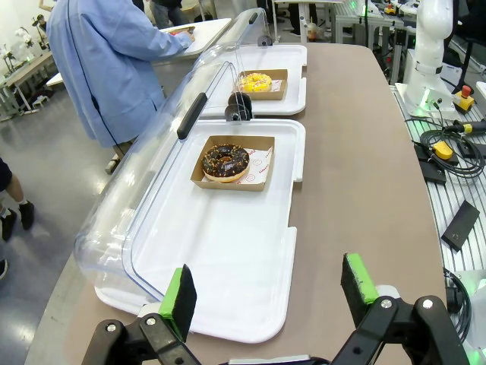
- Tell me the move, in the camera's own directions (left/right, up/down, forward/back), that brings the chocolate donut seen at [225, 160] to where the yellow sprinkled donut seen at [255, 81] is.
- Right 6.8 cm; up 24.0 cm; forward 20.0 cm.
- Looking at this image, is the chocolate donut seen at [225, 160] narrow enough for a gripper whose fingers open to 20 cm? Yes or no?
- Yes.
